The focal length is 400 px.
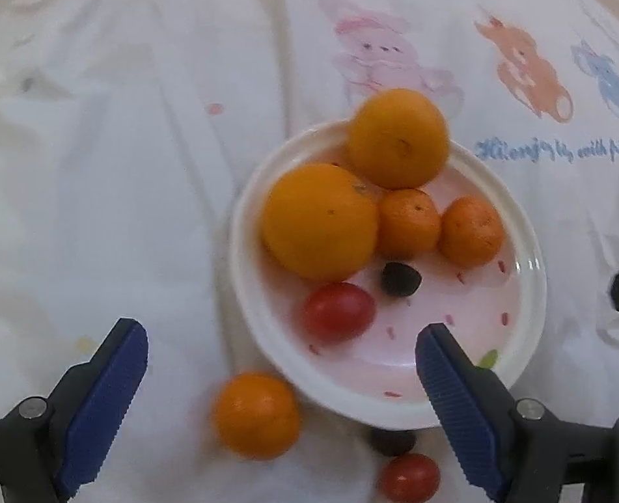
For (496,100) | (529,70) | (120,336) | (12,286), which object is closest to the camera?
(120,336)

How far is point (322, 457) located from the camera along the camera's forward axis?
0.628 ft

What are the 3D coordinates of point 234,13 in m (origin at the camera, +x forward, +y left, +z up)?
(0.289, 0.060, 0.198)

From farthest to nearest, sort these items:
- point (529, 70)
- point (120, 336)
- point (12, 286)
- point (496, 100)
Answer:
1. point (529, 70)
2. point (496, 100)
3. point (12, 286)
4. point (120, 336)

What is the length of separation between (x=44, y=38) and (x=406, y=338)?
0.327m

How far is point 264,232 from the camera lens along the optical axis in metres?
0.209

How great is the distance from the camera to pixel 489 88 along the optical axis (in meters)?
0.317

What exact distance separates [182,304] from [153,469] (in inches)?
3.47

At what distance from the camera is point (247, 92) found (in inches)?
10.41

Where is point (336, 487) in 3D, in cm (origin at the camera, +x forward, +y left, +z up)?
(18.5, -1.6, -12.4)

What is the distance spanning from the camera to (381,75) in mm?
301

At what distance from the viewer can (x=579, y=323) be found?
24.7cm

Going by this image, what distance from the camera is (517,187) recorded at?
0.279 meters

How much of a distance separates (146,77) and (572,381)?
0.363m

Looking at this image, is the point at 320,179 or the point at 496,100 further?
the point at 496,100

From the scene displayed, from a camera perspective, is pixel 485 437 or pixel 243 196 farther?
pixel 243 196

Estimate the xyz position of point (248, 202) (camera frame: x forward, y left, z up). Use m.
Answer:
(0.219, 0.033, 0.027)

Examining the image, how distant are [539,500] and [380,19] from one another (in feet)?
1.257

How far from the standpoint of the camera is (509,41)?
1.168 feet

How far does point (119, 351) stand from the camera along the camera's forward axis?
93 millimetres

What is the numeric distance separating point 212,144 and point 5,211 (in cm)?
13.6

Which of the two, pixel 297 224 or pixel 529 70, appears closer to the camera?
pixel 297 224

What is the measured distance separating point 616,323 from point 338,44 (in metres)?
0.330
